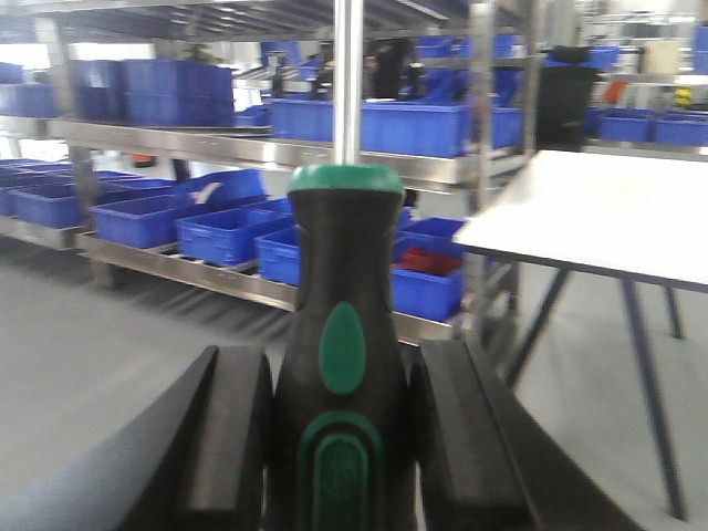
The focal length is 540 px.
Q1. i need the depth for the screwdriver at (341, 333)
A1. 10 centimetres

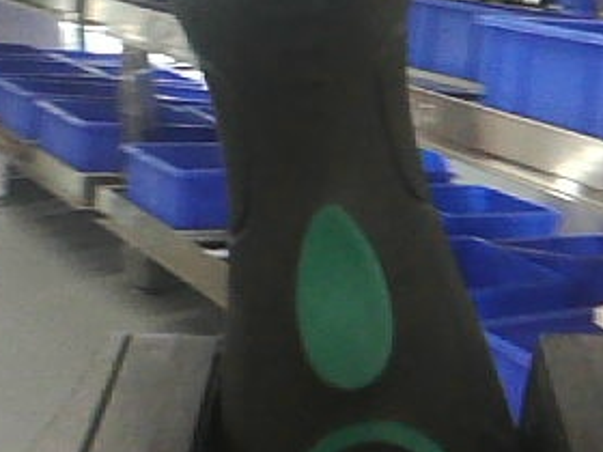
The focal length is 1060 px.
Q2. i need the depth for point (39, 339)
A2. 284 centimetres

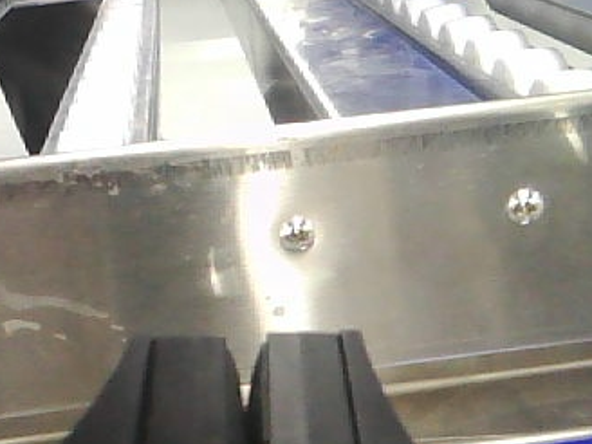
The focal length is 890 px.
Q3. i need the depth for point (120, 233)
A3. 21 centimetres

